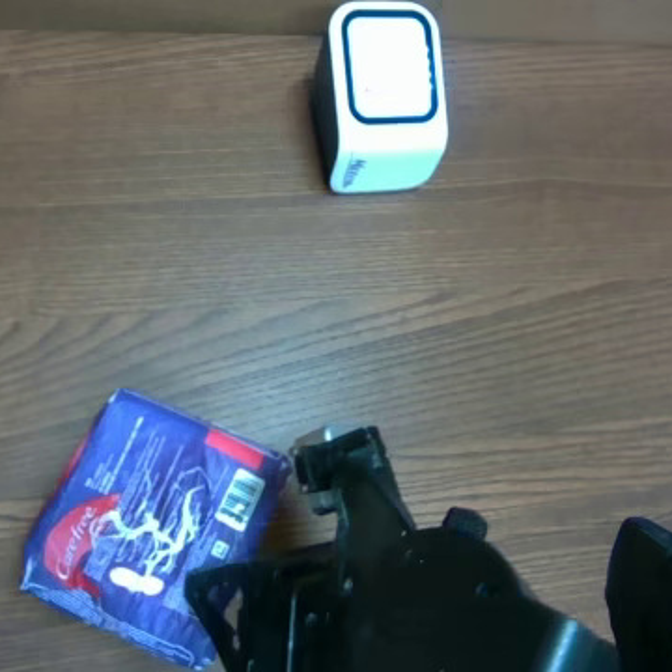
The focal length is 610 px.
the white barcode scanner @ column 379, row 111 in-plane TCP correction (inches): 2.9 to the right; 1.0 up
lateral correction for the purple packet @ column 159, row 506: left
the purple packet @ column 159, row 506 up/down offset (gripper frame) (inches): 6.5 down
